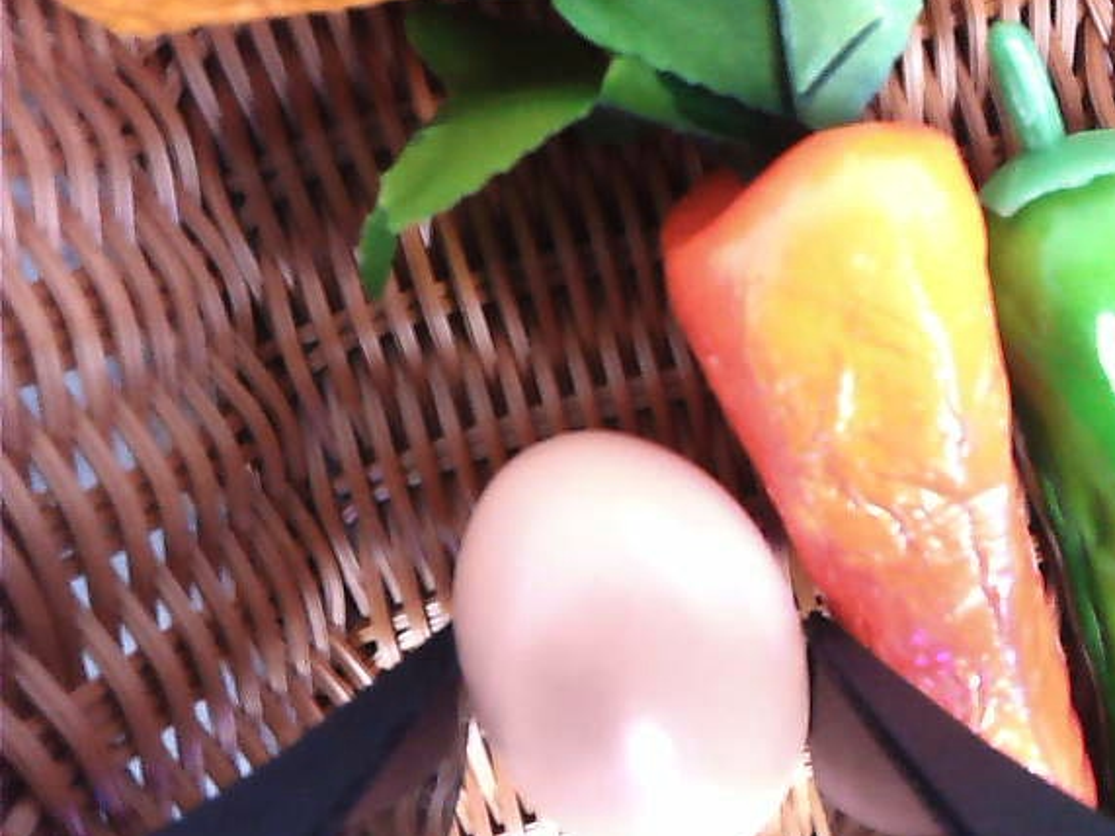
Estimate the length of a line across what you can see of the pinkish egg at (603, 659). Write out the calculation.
Actual size ≈ 3.9 cm
Edge pixels: (475, 702), (790, 597)
Apparent size = √((790 - 475)² + (702 - 597)²) = 332 px
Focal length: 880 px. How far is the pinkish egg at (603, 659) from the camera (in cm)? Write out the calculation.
Depth = focal length × actual size / apparent size = 880 × 3.9 / 332 = 10.3 cm
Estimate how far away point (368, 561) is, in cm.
13.6
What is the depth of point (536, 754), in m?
0.100
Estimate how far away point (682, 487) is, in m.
0.107
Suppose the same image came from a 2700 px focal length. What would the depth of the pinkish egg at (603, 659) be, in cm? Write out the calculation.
Depth = focal length × actual size / apparent size = 2700 × 3.9 / 332 = 31.7 cm
